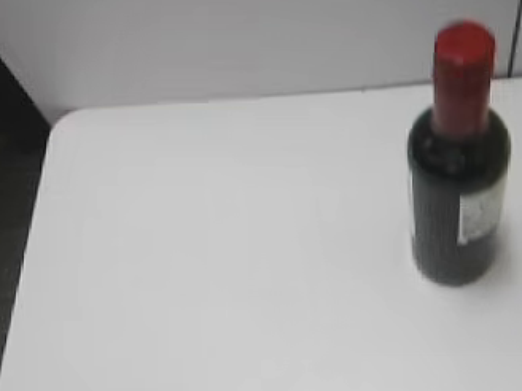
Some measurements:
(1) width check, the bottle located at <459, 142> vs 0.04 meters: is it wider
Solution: Yes
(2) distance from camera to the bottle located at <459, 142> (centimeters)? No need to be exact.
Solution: From where the picture was taken, the bottle located at <459, 142> is about 42 centimeters away.
